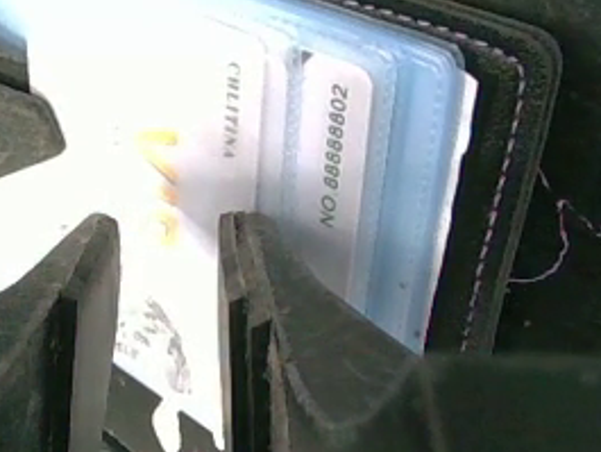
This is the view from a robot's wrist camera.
How far does the camera sit from the surface at (456, 119)?
1: 110.9 centimeters
2: 25.7 centimeters
3: 53.4 centimeters
4: 12.4 centimeters
Answer:
4
Which sits closer to the camera, the surface at (525, 332) or the surface at (14, 271), in this frame?
1: the surface at (14, 271)
2: the surface at (525, 332)
Answer:
2
Assess if the surface at (502, 171) is at a larger distance from the camera than the surface at (273, 362).
1: No
2: Yes
Answer:
2
Work out how far the surface at (545, 28) is from the camera's viewpoint.
1: 17.8 centimeters
2: 12.0 centimeters
3: 26.6 centimeters
4: 39.7 centimeters
Answer:
2
how far away is the surface at (325, 178) from the camera in this shot
1: 7.0 centimeters
2: 13.9 centimeters
Answer:
2
